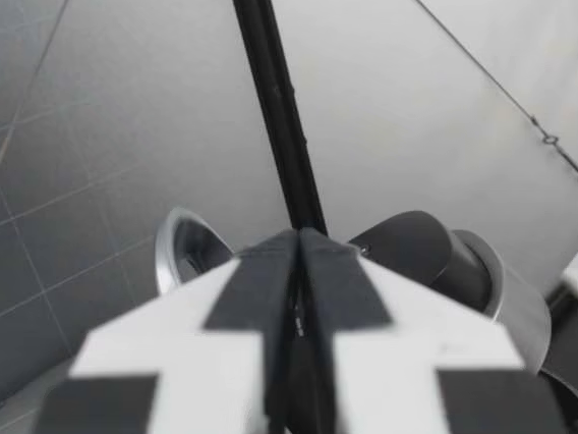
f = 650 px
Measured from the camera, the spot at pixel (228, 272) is 9 cm away.
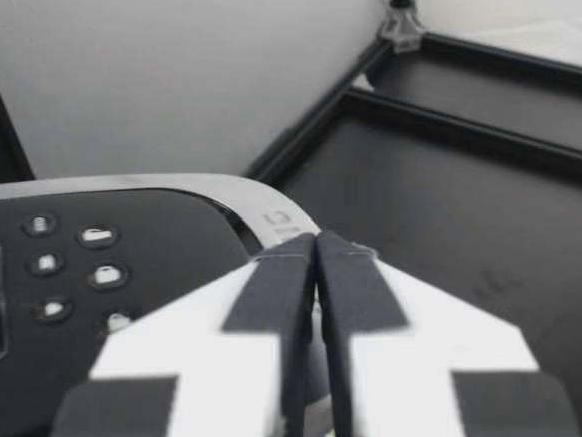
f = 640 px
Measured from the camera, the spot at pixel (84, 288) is 15 cm away.
